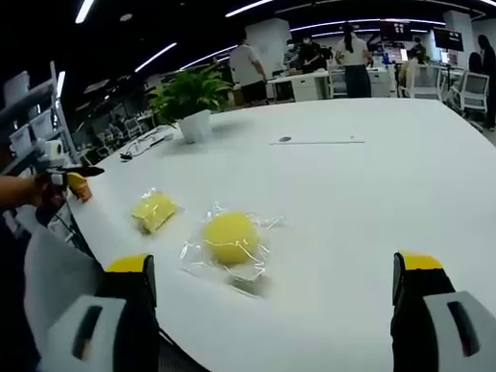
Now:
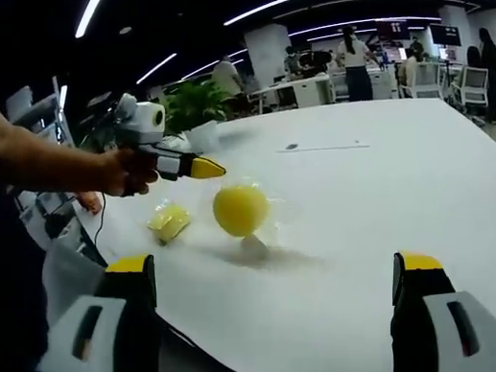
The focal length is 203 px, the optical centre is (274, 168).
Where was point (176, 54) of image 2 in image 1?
[176, 43]
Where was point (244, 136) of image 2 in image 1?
[237, 127]
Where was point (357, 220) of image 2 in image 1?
[350, 218]
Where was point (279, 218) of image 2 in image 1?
[268, 212]
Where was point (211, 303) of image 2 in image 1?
[192, 299]
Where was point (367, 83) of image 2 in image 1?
[366, 82]
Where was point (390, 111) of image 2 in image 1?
[389, 110]
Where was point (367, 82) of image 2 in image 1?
[366, 81]
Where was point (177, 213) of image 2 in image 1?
[163, 202]
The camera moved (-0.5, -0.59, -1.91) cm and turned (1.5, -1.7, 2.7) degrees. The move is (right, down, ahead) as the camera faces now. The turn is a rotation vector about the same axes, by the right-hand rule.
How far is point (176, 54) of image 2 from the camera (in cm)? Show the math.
In image 1: (176, 43)
Lens distortion: too large to triangulate
Depth by eye: about 442.1 cm
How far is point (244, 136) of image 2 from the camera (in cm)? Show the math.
In image 1: (237, 127)
Lens distortion: small
Corrected for the turn = (237, 127) rotated by (-1.5, 1.7, -2.7) degrees = (242, 134)
Disparity in x = 242 - 244 = -2 px, too small to triangulate
Depth by eye: about 94.2 cm
